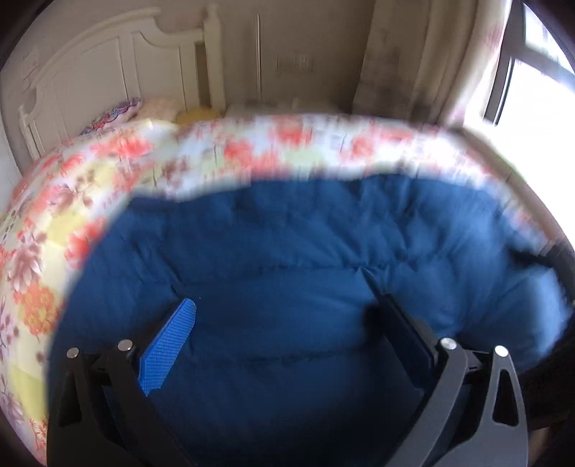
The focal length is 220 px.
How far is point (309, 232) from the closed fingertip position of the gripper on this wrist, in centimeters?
4.0

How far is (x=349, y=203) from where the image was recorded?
0.488 feet

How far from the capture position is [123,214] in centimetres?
15.7

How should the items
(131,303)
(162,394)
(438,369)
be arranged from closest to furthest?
(438,369) < (162,394) < (131,303)

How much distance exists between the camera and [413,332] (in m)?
0.073

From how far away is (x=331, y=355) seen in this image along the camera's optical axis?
91 mm

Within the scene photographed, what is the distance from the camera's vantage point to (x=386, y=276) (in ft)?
0.377

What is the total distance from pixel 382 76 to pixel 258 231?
2.975 feet

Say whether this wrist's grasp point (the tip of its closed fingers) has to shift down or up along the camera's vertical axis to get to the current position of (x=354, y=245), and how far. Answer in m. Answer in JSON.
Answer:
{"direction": "up", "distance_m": 0.030}

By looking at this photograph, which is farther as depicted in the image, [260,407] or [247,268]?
[247,268]

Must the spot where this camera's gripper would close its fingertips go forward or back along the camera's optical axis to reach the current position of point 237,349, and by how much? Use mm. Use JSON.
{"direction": "back", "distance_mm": 38}

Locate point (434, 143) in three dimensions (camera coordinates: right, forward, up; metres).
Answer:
(0.335, 0.389, 0.212)

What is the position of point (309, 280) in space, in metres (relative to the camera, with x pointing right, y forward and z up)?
(0.012, 0.115, -0.023)

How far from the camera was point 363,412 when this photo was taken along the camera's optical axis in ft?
0.237

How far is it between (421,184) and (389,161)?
0.548 ft

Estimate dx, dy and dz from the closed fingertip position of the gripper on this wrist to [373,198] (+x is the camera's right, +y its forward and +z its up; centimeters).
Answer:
(6.4, 2.3, 6.3)

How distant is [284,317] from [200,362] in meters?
0.048

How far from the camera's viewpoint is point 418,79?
1.660ft

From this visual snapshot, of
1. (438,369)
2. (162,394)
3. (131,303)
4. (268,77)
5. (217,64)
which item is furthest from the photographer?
(268,77)

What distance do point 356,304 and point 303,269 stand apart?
34mm

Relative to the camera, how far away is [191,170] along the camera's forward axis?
26.9 cm

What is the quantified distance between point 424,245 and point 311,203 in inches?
3.22

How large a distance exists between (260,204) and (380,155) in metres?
0.255

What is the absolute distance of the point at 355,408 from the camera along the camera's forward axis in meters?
0.074

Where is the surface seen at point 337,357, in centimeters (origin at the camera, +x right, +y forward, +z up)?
(2.3, 9.0, -5.6)

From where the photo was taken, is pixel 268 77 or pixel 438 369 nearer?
pixel 438 369

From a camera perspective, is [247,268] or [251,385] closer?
[251,385]
